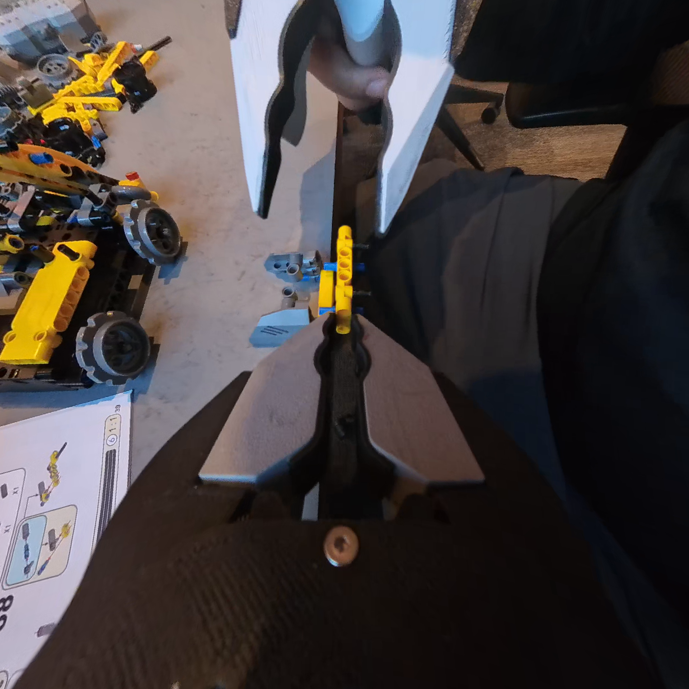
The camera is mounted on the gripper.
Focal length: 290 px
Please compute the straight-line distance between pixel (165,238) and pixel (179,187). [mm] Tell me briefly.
The estimated distance from pixel (179,187) to pixel (165,238) is 73 mm.

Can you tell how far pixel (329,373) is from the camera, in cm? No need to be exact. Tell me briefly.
Pixel (329,373) has a depth from the camera of 16 cm.

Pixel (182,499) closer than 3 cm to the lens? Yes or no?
No

